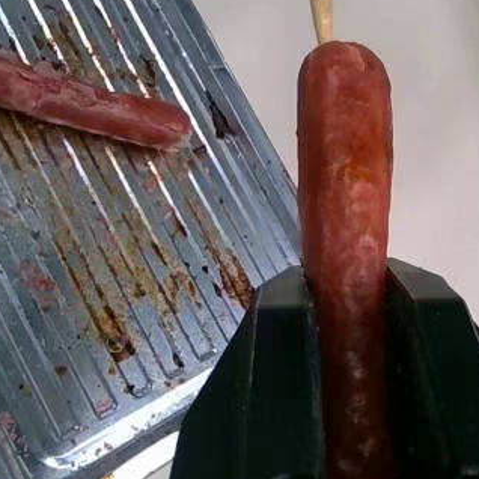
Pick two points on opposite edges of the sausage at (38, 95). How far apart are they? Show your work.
Physical span ≈ 1.4 cm
Edges: (32, 117), (44, 75)
Apparent span = √((44 - 32)² + (117 - 75)²) = 44 px
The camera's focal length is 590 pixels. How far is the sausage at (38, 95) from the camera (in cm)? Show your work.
Distance from the camera = focal length × physical span / apparent span = 590 × 1.4 / 44 = 18.8 cm
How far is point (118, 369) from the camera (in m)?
0.19
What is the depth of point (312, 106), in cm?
9.4
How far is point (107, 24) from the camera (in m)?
0.23
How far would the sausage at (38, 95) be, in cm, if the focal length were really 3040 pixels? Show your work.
Distance from the camera = focal length × physical span / apparent span = 3040 × 1.4 / 44 = 96.7 cm
